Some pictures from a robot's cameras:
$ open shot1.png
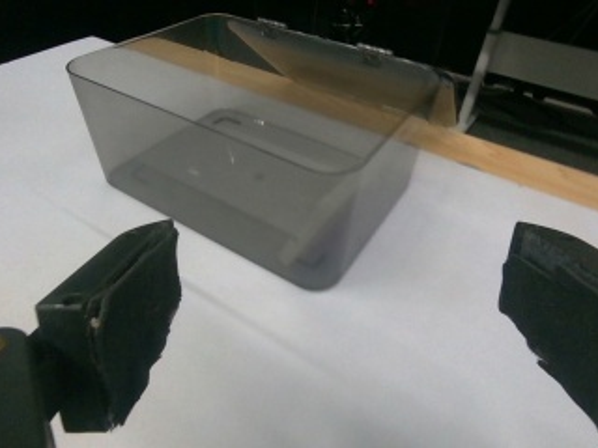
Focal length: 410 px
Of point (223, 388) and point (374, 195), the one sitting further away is point (374, 195).
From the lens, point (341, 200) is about 0.222 metres away.
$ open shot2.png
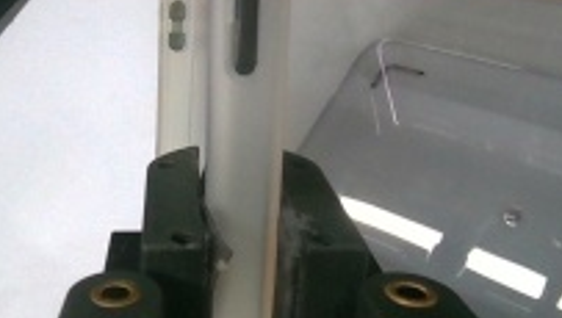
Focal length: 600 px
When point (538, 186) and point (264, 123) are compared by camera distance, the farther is point (538, 186).
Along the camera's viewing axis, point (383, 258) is 0.303 metres out.
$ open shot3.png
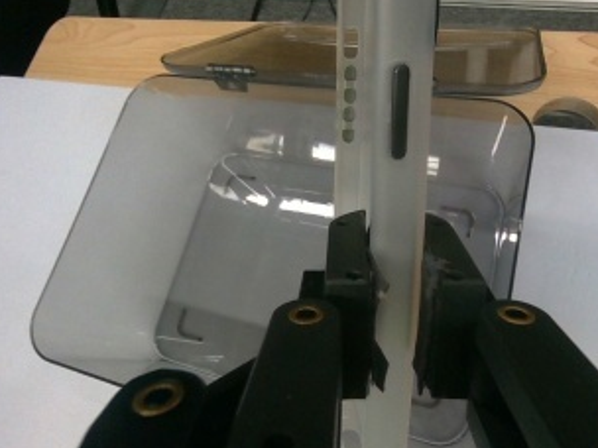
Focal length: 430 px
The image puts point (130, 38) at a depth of 0.461 metres.
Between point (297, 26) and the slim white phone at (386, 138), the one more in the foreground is the slim white phone at (386, 138).
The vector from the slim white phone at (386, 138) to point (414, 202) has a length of 0.013 metres.
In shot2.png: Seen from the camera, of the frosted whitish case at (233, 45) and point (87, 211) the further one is point (87, 211).
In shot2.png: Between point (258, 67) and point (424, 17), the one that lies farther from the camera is point (424, 17).
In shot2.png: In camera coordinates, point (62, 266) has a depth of 0.340 metres.
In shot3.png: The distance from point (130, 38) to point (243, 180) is 0.239 metres.
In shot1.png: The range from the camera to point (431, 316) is 0.262 metres.
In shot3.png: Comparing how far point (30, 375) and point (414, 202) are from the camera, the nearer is point (414, 202).
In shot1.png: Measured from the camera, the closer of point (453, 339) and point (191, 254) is point (453, 339).
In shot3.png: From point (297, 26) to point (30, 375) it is 0.362 metres.
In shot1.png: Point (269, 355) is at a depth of 0.236 metres.
